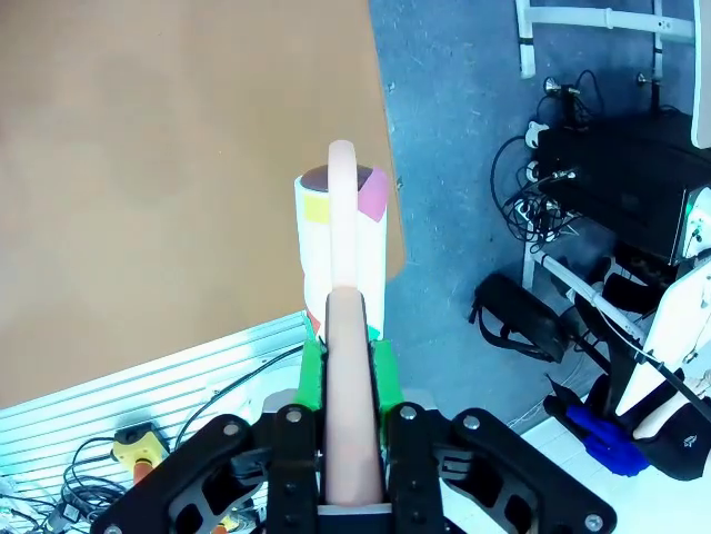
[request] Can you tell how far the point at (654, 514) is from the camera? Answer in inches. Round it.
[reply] Somewhere near 63 in.
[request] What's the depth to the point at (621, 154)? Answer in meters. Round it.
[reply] Roughly 1.00 m from the viewpoint.
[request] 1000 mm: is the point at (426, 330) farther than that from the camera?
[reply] yep
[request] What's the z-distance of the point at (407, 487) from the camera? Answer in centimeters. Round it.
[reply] I'd say 9 cm.
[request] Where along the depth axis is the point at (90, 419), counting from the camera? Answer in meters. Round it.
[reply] The depth is 0.51 m.
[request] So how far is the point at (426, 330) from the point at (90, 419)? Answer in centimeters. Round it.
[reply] Just about 132 cm.
